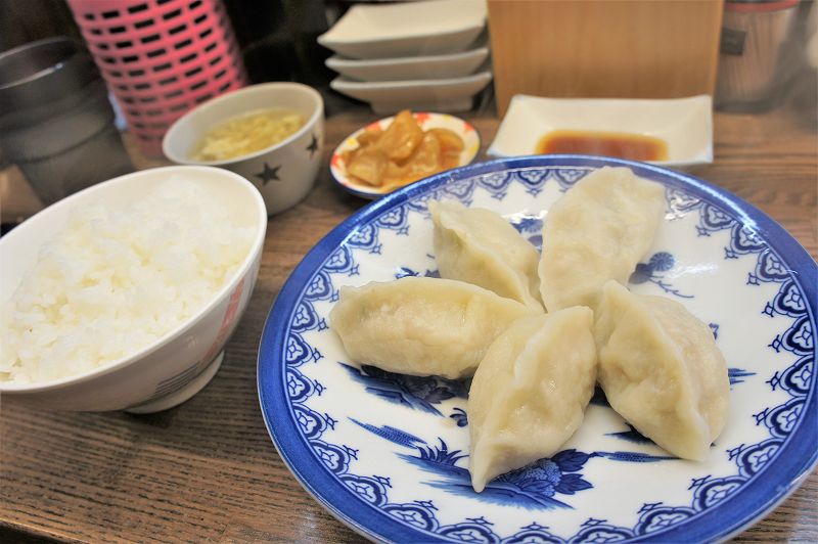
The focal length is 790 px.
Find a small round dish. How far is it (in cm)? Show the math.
Location: (382, 125)
Endpoints: (330, 171), (473, 127)
Apparent size = sqrt((473 - 330)**2 + (171 - 127)**2) = 150 px
Physical size ~ 9.0 cm
Depth = focal length * physical size / apparent size = 790 * 9.0 / 150 = 47.4 cm
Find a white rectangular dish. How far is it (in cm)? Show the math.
Location: (610, 119)
Endpoints: (502, 121), (711, 127)
Apparent size = sqrt((711 - 502)**2 + (127 - 121)**2) = 209 px
Physical size ~ 12.2 cm
Depth = focal length * physical size / apparent size = 790 * 12.2 / 209 = 46.1 cm
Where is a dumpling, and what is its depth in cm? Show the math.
Location: (421, 324)
Endpoints: (331, 324), (530, 312)
Apparent size = sqrt((530 - 331)**2 + (324 - 312)**2) = 199 px
Physical size ~ 8.4 cm
Depth = focal length * physical size / apparent size = 790 * 8.4 / 199 = 33.3 cm
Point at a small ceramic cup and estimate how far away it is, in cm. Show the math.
Location: (272, 161)
Endpoints: (174, 124), (319, 152)
Apparent size = sqrt((319 - 174)**2 + (152 - 124)**2) = 148 px
Physical size ~ 8.6 cm
Depth = focal length * physical size / apparent size = 790 * 8.6 / 148 = 45.9 cm
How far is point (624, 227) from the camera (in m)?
0.356
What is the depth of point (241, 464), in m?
0.331
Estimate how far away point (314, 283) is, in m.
0.359
